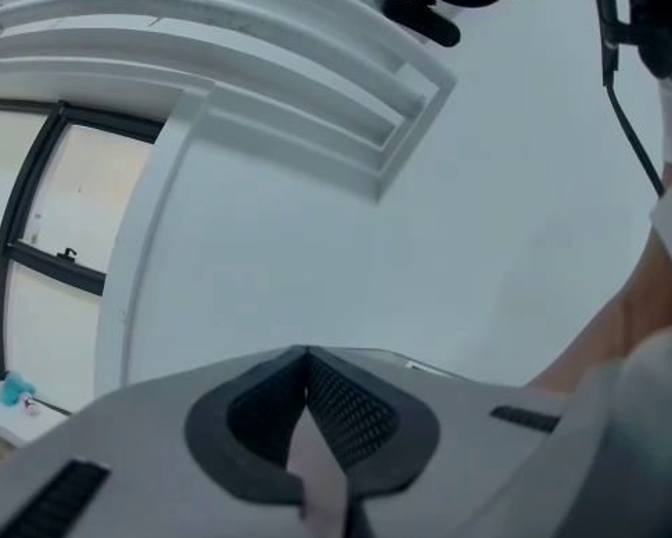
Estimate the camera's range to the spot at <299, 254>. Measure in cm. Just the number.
82.5

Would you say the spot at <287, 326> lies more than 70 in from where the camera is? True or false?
False

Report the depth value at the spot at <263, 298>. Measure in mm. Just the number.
746

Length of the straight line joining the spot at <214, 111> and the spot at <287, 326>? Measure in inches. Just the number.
37.5

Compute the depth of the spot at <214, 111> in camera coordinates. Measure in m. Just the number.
0.637

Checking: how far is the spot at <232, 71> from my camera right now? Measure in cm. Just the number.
64.8

